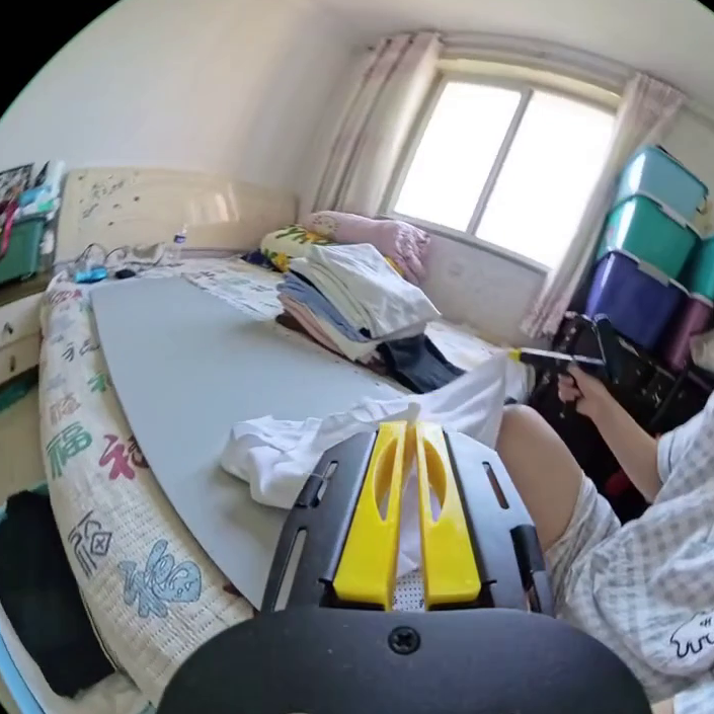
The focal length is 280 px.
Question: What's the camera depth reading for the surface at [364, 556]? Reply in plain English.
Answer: It's 60 millimetres away.

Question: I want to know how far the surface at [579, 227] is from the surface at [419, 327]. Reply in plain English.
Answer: About 1369 millimetres.

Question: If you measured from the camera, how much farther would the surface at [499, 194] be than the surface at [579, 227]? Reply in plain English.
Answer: It's 614 millimetres farther away.

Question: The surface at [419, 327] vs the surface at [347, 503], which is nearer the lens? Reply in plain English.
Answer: I'd say the surface at [347, 503].

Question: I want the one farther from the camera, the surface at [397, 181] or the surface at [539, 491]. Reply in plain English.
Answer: The surface at [397, 181] lies farther out.

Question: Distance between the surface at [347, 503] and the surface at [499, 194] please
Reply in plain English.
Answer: roughly 2528 millimetres

